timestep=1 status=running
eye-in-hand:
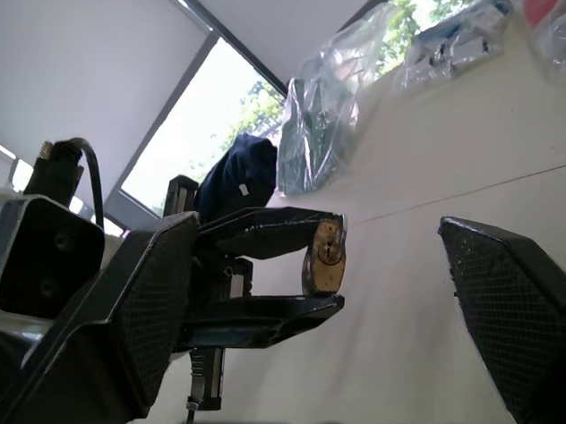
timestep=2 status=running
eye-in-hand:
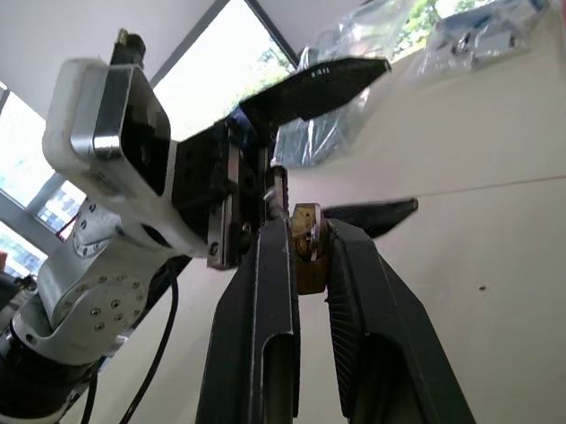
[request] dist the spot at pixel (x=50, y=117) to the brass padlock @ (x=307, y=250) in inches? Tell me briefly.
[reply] Roughly 3.7in in a straight line.
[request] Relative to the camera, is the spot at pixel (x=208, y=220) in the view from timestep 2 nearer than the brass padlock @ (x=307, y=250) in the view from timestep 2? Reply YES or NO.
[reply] NO
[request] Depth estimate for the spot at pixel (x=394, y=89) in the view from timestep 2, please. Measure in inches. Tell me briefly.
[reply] It's 19.6in away.
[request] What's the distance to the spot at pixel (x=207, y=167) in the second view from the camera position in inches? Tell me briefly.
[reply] About 5.8in from the camera.
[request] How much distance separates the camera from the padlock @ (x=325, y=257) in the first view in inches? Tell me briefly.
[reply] Roughly 4.9in from the viewpoint.
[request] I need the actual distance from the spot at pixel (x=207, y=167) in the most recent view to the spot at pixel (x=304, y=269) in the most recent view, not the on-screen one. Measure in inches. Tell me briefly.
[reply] 2.9in or so.
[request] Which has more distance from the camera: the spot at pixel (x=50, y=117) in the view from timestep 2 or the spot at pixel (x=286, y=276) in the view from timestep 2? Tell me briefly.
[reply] The spot at pixel (x=50, y=117) in the view from timestep 2 is the more distant one.
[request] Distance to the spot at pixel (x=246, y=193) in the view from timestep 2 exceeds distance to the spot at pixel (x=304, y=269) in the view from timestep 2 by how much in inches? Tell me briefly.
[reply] by 2.6in
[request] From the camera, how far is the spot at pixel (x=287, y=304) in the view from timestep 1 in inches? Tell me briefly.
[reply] About 4.8in from the camera.
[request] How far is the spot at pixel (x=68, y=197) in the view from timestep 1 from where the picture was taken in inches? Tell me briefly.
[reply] It's roughly 6.0in from the lens.
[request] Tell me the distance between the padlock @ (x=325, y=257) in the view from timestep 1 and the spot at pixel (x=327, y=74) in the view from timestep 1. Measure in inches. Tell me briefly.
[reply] Straight line: 19.9in.
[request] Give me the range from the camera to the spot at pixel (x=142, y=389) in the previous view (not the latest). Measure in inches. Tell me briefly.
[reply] 2.5in.
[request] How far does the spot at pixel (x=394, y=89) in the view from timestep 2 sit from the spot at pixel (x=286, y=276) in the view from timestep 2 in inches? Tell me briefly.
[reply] Roughly 19.3in.
